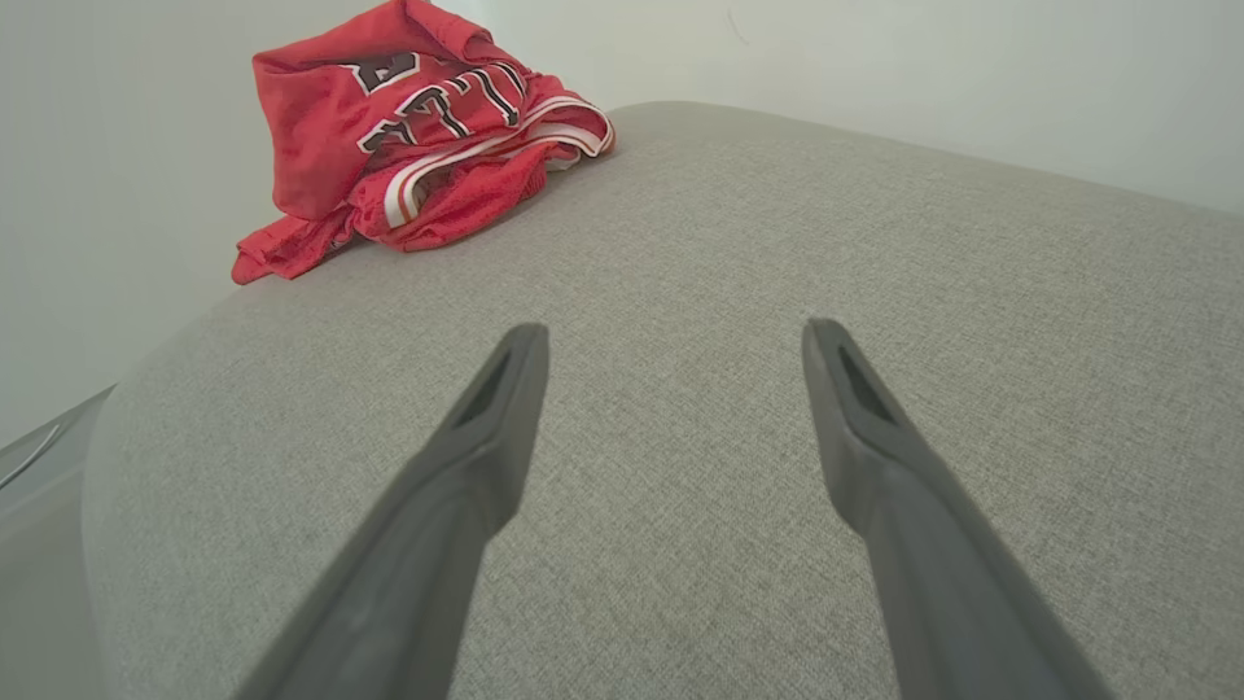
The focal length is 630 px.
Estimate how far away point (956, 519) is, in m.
0.072
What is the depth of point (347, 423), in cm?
28.2
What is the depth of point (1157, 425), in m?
0.196
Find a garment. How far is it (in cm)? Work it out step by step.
Pixel: (423, 130)
Opposite edges: (348, 22), (440, 245)
Apparent span = sqrt((440 - 348)^2 + (245 - 22)^2) = 241 px
Actual span ≈ 14.0 cm
Distance = focal length * actual span / apparent span = 630 * 14.0 / 241 = 36.6 cm
